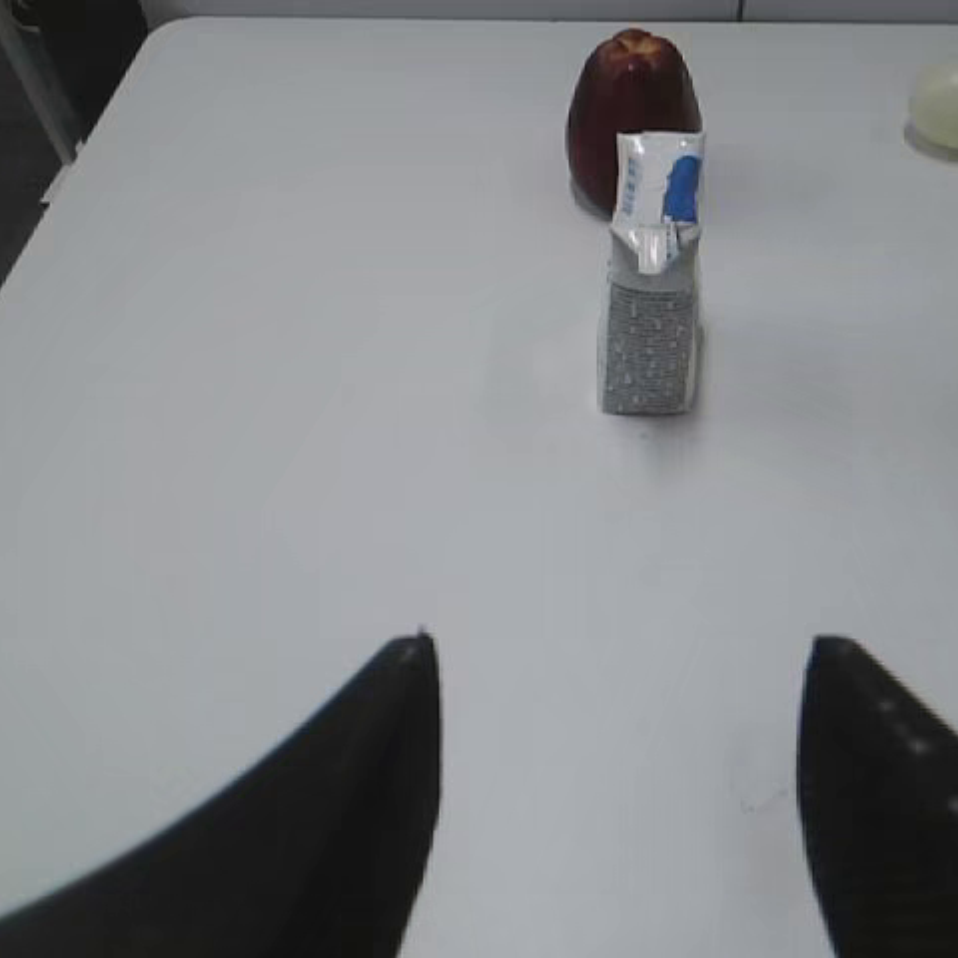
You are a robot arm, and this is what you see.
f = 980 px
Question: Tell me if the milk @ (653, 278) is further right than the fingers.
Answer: Yes.

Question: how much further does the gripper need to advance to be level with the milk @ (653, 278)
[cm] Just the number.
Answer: 26

